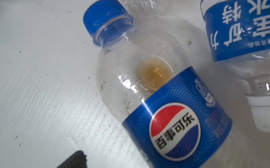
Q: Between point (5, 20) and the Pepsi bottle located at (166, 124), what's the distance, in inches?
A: 7.3 inches
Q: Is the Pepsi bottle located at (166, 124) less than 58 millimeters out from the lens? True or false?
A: false
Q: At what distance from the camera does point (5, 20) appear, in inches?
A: 7.9 inches
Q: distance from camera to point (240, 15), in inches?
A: 3.4 inches
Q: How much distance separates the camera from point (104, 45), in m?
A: 0.129 meters
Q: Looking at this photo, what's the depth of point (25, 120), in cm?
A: 19.4 centimeters
